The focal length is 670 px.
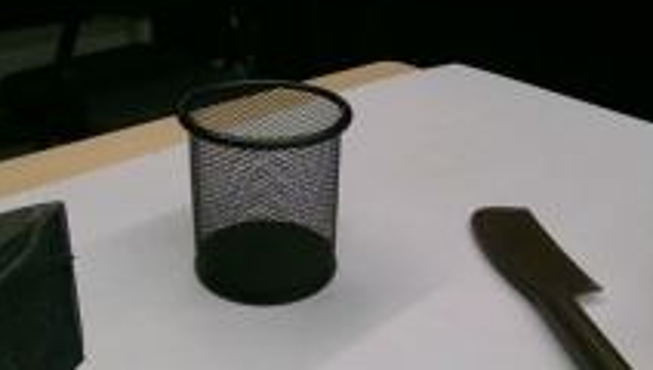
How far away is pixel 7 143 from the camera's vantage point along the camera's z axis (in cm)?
196.4

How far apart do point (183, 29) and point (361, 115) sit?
4.409 feet

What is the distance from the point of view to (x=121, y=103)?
3.906 ft

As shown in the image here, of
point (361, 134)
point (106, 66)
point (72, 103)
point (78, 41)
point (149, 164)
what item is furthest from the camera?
point (78, 41)

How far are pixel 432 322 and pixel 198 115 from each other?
0.17 meters

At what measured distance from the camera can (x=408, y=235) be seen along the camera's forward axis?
0.44 m

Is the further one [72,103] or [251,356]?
[72,103]

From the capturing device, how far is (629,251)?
0.43m

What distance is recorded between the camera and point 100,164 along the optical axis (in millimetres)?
552

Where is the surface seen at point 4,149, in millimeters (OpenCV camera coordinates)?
(-903, -97, 1924)

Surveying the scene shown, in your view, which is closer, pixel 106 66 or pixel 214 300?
pixel 214 300

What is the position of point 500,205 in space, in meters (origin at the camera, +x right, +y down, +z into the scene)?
(0.126, 0.015, 0.478)

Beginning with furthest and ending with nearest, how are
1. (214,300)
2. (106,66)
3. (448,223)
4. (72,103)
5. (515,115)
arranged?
(106,66) → (72,103) → (515,115) → (448,223) → (214,300)

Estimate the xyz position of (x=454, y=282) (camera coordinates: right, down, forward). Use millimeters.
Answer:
(76, 58, 393)

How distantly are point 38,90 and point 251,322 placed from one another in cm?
100.7

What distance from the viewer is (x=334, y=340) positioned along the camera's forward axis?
342mm

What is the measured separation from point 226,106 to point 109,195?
0.14m

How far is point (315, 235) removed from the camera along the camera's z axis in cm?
35.8

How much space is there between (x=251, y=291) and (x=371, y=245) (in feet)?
0.31

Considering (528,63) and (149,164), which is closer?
(149,164)

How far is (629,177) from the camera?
1.736 feet

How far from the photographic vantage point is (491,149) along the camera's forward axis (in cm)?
56.6

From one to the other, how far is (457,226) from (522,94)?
0.30 meters
